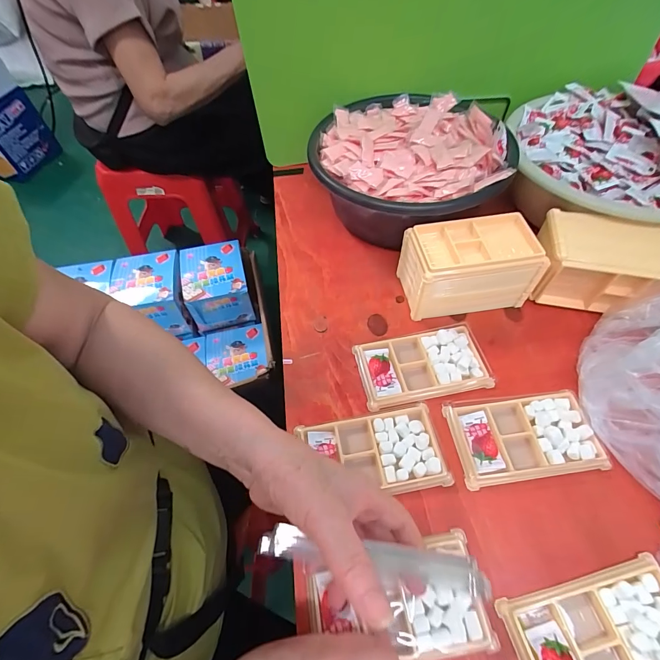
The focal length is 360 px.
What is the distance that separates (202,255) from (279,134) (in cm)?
32.3

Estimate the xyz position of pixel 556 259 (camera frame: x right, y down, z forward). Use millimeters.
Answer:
(244, -76, 387)

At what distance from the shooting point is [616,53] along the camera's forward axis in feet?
1.725

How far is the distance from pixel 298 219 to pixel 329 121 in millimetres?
145

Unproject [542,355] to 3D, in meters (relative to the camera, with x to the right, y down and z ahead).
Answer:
(0.243, 0.030, 0.411)

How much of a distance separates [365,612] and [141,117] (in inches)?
36.61

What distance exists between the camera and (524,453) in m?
0.349

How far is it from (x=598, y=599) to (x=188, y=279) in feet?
2.715

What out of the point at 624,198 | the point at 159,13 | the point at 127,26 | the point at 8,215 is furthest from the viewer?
the point at 159,13

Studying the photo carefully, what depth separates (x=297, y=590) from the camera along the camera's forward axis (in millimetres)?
293

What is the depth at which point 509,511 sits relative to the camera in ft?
1.066

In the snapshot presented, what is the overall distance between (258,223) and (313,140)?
1038 millimetres

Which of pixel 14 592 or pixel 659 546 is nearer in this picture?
pixel 14 592

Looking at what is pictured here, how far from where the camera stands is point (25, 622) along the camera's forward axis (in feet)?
0.615

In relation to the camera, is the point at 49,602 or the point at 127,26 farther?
the point at 127,26

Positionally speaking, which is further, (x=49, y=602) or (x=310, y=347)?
(x=310, y=347)

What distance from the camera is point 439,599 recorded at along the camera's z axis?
28.4 cm

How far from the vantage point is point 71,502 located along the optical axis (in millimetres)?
216

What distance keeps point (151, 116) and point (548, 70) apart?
0.732 meters

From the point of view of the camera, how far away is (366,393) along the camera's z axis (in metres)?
0.387

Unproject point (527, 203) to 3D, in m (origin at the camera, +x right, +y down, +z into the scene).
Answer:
(0.268, -0.171, 0.487)

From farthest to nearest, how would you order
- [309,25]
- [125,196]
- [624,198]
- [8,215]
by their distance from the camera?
[125,196] → [624,198] → [309,25] → [8,215]

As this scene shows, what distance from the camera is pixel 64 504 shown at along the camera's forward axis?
0.212 meters
